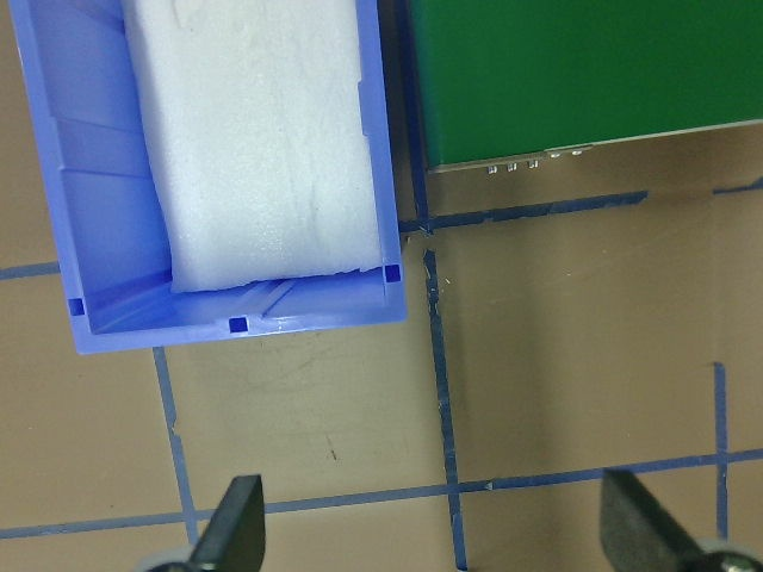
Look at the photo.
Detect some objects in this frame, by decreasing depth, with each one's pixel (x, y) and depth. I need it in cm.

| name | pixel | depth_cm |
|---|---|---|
| white foam sheet | [259, 151] | 40.0 |
| green box | [500, 80] | 36.6 |
| blue plastic bin | [112, 243] | 35.7 |

